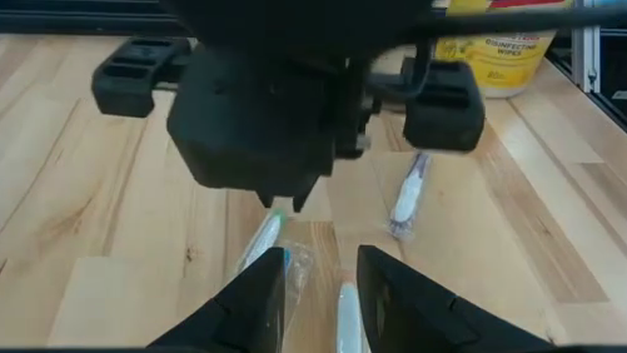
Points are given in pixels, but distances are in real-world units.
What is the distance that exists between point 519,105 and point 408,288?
432mm

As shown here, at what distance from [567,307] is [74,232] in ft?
1.099

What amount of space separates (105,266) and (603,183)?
16.05 inches

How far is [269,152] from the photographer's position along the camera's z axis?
124 mm

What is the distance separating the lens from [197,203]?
300mm

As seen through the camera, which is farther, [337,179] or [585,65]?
[585,65]

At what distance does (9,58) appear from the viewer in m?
0.421

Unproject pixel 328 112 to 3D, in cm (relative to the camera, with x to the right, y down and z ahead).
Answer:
(0.5, -2.1, 13.1)

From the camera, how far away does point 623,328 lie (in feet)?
0.866

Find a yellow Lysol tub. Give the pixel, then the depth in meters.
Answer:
(501, 60), 0.418 meters

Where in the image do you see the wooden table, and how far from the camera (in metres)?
(49, 195), 0.290 metres

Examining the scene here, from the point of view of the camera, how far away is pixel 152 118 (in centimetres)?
37.0

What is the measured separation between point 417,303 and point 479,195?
0.952 ft

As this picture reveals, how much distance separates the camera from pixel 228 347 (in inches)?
2.20

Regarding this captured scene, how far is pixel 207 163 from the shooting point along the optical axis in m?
0.130

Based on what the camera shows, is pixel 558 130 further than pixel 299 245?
Yes

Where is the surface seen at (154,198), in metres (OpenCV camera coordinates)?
(-0.121, 0.017, 0.299)

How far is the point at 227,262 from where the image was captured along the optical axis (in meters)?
0.267

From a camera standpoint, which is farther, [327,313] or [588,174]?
[588,174]
